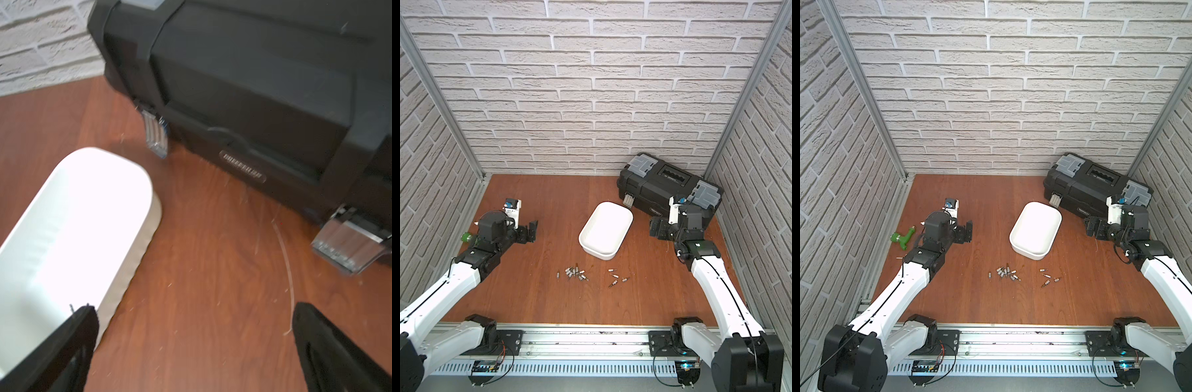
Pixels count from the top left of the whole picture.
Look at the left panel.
### Would lining up on the big black toolbox near x=302, y=97 mean heading right?
[1] Yes
[2] No
[1]

### Would lining up on the box near x=129, y=257 mean heading right?
[1] No
[2] Yes
[1]

### How far must I push the gripper forward so the fingertips line up with the box near x=129, y=257?
[1] 12.8 centimetres
[2] 26.2 centimetres
[3] 18.3 centimetres
[1]

### vertical offset, wrist-cam image, gripper line to the big black toolbox near x=302, y=97
[1] 7.5 centimetres down
[2] 7.5 centimetres up
[2]

